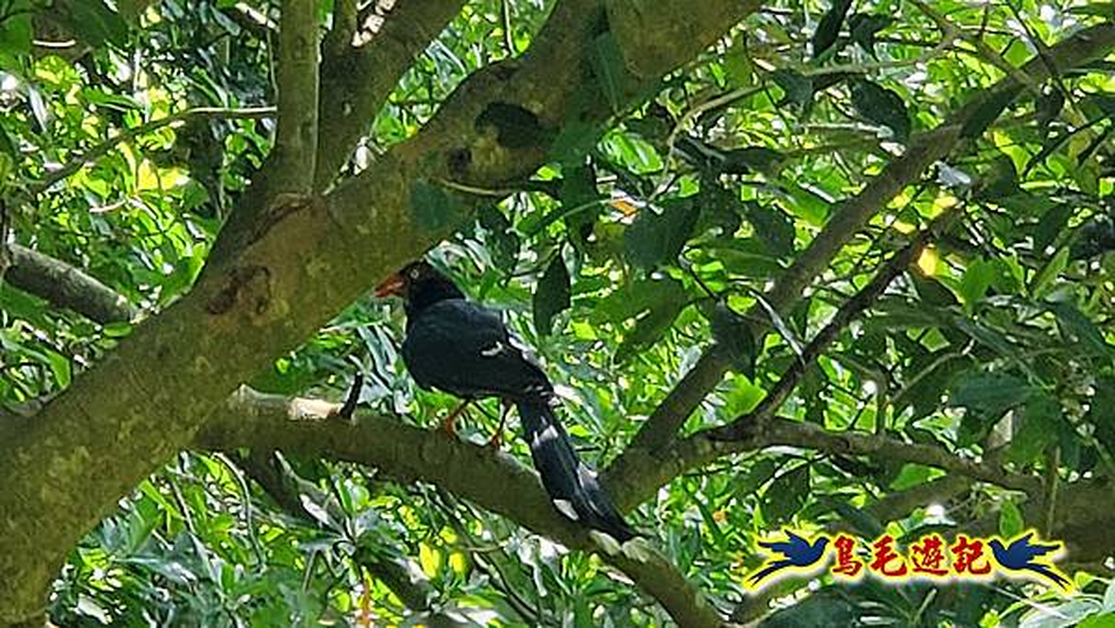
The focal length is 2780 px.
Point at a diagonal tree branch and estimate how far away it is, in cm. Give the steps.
Position in the image: (831, 333)
Edge pixels: (727, 439), (952, 210)
Apparent size = √((952 − 727)² + (439 − 210)²) = 321 px
Actual size ≈ 47.2 cm
Distance from the camera = focal length × actual size / apparent size = 2780 × 47.2 / 321 = 408.8 cm
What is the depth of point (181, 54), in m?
5.286
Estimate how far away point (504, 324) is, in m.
5.257
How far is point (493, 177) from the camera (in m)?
3.627
